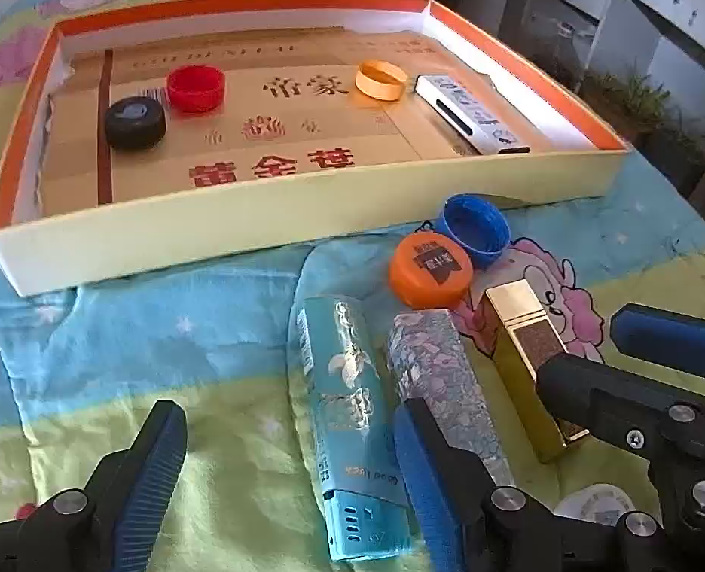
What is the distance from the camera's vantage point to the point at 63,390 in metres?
0.120

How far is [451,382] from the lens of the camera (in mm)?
128

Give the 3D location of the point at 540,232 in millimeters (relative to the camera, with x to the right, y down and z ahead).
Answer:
(88, -24, 203)

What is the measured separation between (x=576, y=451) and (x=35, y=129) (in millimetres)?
265

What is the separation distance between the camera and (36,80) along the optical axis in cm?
18.4

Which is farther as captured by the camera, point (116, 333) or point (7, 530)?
point (116, 333)

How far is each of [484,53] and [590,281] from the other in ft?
0.668

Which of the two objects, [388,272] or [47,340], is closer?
[47,340]

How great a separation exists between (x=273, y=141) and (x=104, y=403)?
0.468 ft

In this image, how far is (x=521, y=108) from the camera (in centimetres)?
28.7

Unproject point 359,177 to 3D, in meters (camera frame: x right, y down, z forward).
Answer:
(0.003, -0.038, 0.159)

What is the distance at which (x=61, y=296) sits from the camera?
0.140 metres

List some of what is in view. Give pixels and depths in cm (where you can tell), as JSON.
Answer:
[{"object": "patterned box", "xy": [443, 377], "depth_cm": 12.9}, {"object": "white round lid", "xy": [597, 505], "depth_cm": 11.4}, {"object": "red cap", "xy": [194, 87], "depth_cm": 22.1}, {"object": "grey counter", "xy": [680, 1]}, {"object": "white box", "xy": [469, 114], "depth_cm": 24.0}, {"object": "orange cap", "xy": [430, 269], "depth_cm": 16.2}]

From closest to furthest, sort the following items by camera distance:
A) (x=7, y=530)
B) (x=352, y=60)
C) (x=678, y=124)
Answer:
(x=7, y=530) → (x=352, y=60) → (x=678, y=124)

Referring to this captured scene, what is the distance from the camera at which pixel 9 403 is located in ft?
0.369

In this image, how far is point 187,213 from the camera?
0.461ft

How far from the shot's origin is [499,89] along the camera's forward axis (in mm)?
300

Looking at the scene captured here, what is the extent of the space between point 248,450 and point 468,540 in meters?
0.072
